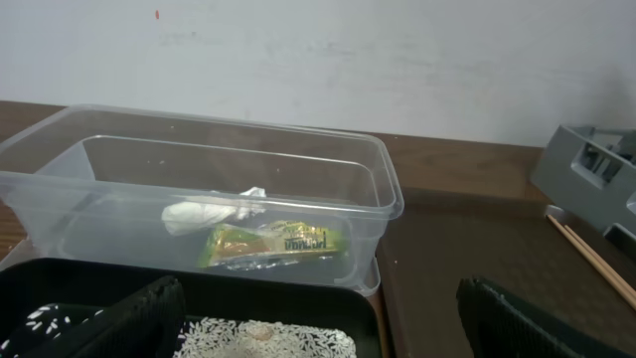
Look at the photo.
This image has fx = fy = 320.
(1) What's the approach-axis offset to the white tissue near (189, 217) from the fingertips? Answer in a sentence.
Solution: Depth-wise, along the approach, the white tissue near (189, 217) lies in front of the fingers by 14.1 cm.
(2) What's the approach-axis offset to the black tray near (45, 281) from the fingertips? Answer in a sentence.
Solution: Depth-wise, along the approach, the black tray near (45, 281) lies in front of the fingers by 10.9 cm.
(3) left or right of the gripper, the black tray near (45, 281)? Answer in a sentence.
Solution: In the photo, the black tray near (45, 281) is found to the left of the gripper.
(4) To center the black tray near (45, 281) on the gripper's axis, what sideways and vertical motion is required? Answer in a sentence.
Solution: In the gripper's frame, pointing the fingers straight at the black tray near (45, 281) calls for a shift of 20.5 cm to the left and 10.2 cm down.
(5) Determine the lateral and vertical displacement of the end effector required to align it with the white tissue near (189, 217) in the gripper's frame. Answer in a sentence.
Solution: In the tool frame, pointing the fingers straight at the white tissue near (189, 217) calls for a shift of 10.2 cm to the left and 6.4 cm down.
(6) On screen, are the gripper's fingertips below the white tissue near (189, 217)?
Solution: Yes.
